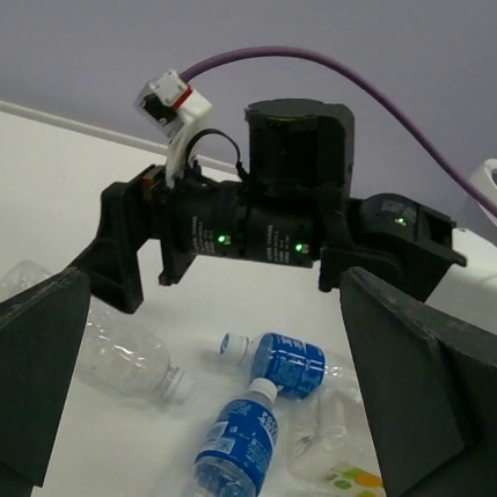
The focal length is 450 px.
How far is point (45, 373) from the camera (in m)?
0.115
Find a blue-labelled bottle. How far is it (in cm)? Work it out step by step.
Position in the image: (294, 364)
Edges: (278, 391), (295, 340)
Size in pixels = √((295 - 278)² + (391 - 340)²) = 54 px
True size ≈ 5.8 cm
Distance = focal length · true size / size in pixels = 450 · 5.8 / 54 = 48.3 cm
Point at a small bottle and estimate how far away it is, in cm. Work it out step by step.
Position in the image: (233, 461)
Edges: (207, 432), (273, 451)
Size in pixels = √((273 - 207)² + (451 - 432)²) = 69 px
True size ≈ 6.2 cm
Distance = focal length · true size / size in pixels = 450 · 6.2 / 69 = 40.4 cm
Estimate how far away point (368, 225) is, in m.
0.301
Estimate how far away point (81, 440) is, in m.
0.399
